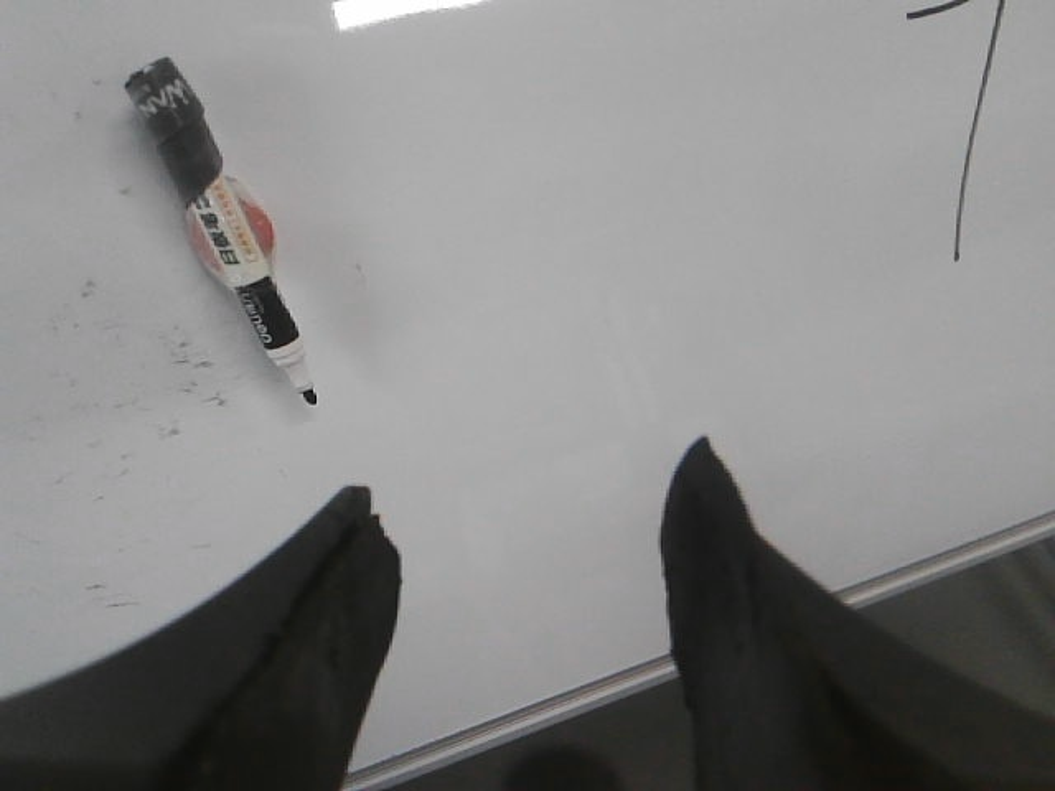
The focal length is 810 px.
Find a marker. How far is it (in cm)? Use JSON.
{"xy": [228, 226], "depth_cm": 29.5}
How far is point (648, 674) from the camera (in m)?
0.454
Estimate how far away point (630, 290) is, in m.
0.374
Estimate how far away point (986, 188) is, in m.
0.404
